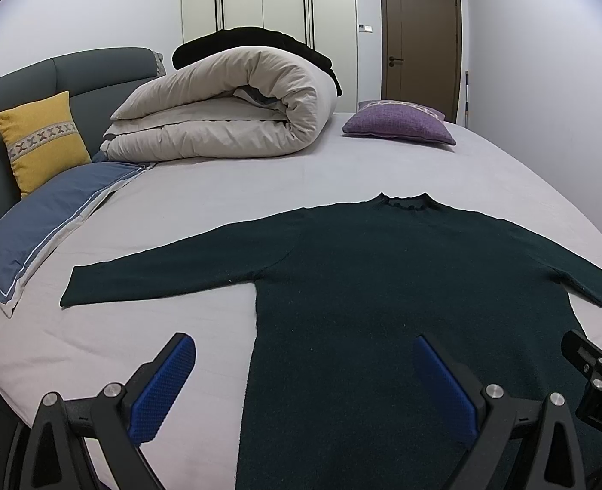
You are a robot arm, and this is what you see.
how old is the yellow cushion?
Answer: can't tell from a photo
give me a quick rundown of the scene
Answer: A dark green long-sleeved top is laid out on a bed with a pale sheet, with gripper jaws in the foreground. Behind it are a rolled-up light duvet and a purple cushion, with a yellow cushion and a blue pillow on the left. A brown door and pale cabinets are at the back of the room.
Which is farther from the spot the photo was taken from, the rolled beige duvet located at column 224, row 114 or the bed located at column 224, row 192?
Answer: the rolled beige duvet
Camera-wise, the point at column 475, row 244 or the point at column 291, row 430, which is closer?
Answer: the point at column 291, row 430
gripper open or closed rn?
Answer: It's open, with the blue-padded jaws spread apart.
What is the distance between the camera and the dark green long-sleeved sweater located at column 388, row 286?
Answer: approx. 29.7 cm
